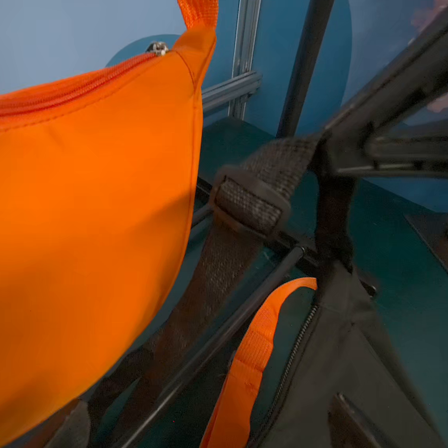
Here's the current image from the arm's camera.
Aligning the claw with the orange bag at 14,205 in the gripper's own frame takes 7.8 centimeters to the left and 5.5 centimeters up.
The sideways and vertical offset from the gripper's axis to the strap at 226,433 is 2.0 centimeters to the right and 19.1 centimeters down.
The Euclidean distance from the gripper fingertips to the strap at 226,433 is 21.7 centimeters.
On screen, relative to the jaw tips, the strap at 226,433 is lower.
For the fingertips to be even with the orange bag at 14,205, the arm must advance 4.0 centimeters.
